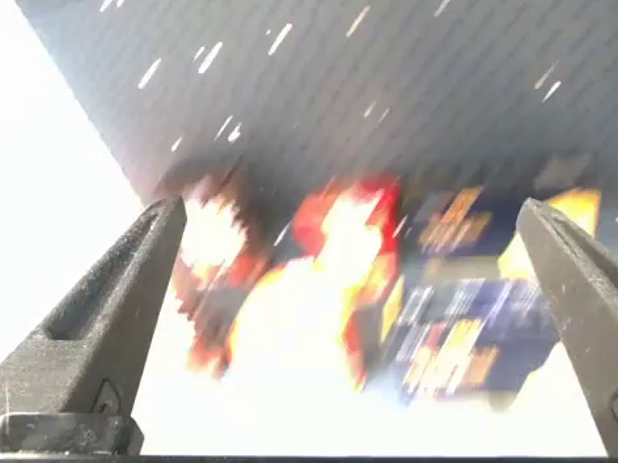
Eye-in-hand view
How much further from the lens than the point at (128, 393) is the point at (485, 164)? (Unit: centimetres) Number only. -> 32.0
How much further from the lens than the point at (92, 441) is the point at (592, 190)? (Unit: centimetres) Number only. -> 33.9
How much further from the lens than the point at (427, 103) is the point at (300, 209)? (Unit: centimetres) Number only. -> 9.7
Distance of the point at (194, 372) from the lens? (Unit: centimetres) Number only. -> 43.8
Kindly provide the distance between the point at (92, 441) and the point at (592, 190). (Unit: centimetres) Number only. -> 45.8
